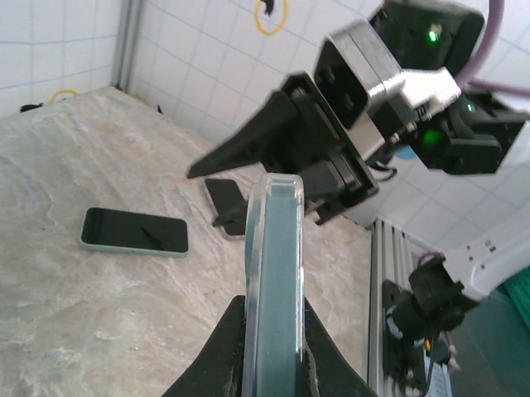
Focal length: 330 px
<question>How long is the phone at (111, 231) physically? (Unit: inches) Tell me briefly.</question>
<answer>Along its longest axis, the phone at (111, 231) measures 5.7 inches.</answer>
